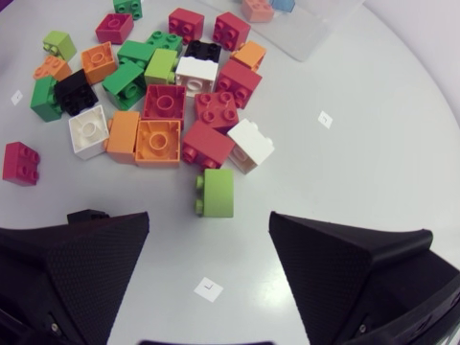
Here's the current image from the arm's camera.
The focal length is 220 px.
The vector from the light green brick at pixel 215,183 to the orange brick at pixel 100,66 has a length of 143 millimeters.
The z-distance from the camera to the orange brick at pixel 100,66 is 163 millimeters.
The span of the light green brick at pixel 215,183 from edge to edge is 20 millimeters.
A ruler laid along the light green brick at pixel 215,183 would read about 30 millimeters.
